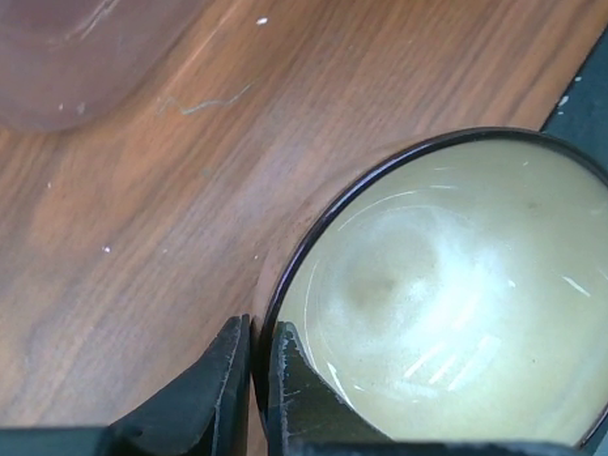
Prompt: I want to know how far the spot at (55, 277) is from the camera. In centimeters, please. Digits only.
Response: 26.1

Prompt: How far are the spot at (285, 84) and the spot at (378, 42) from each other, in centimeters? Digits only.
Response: 5.8

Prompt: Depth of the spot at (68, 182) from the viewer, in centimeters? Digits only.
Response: 26.7

